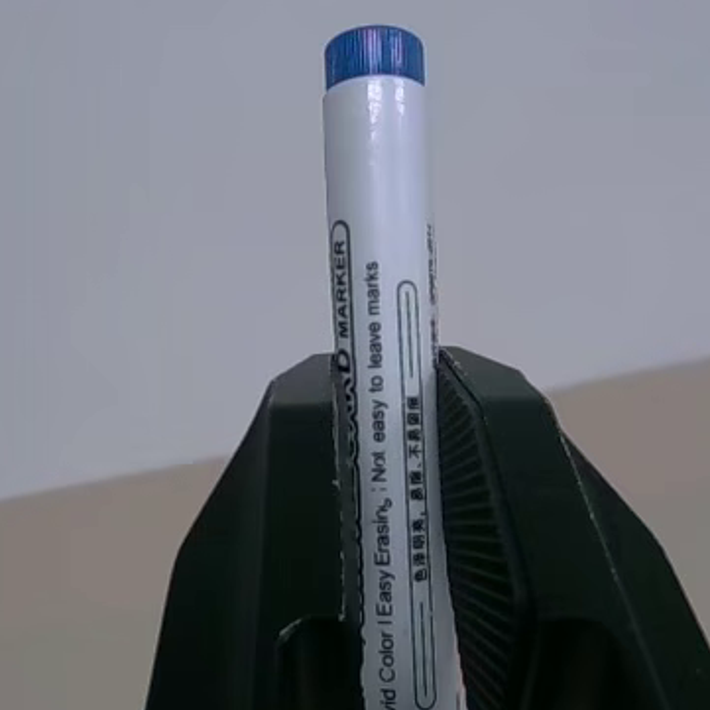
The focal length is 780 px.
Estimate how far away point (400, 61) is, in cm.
9.4
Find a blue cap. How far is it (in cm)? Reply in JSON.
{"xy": [372, 50], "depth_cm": 9.3}
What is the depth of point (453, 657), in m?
0.086
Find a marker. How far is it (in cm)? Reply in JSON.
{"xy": [382, 246], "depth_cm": 9.1}
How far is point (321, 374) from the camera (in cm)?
8.8
